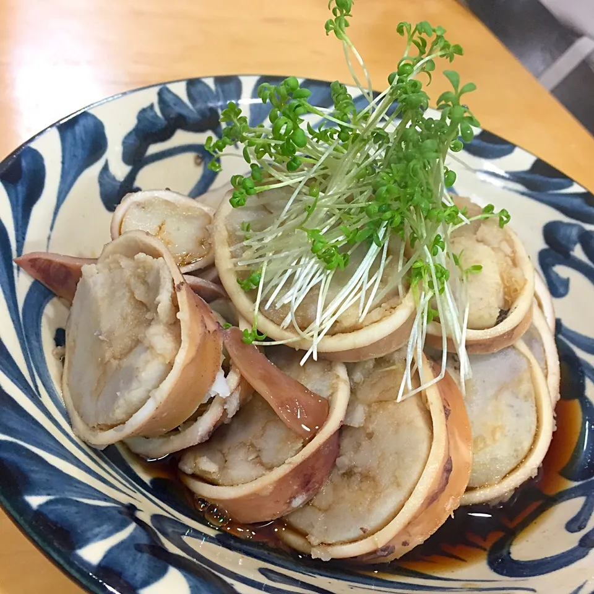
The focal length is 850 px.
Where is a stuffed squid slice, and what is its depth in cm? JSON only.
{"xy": [136, 344], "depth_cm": 20.7}
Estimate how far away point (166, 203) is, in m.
0.251
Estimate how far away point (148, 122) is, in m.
0.267
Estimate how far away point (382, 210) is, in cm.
21.2
